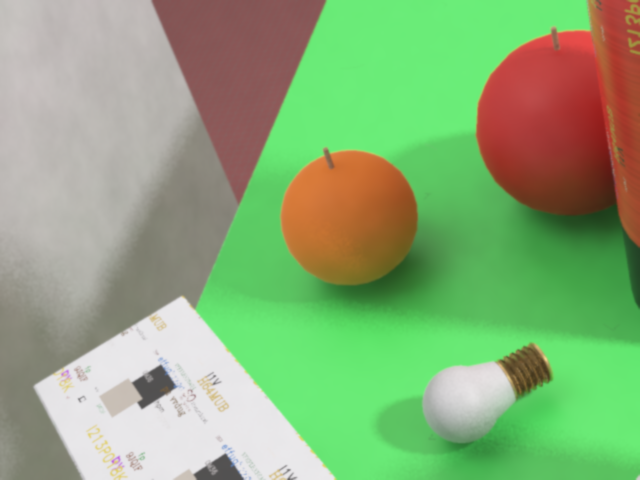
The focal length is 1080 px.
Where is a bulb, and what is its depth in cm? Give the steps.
Position in the image: (482, 393)
Edges: (427, 421), (547, 361)
Span in pixels = √((547 - 427)² + (421 - 361)²) = 134 px
Real span ≈ 5.0 cm
Depth = focal length · real span / span in pixels = 1080 · 5.0 / 134 = 40.3 cm
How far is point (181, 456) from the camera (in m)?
0.328
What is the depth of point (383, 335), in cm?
46.2
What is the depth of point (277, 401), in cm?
45.1
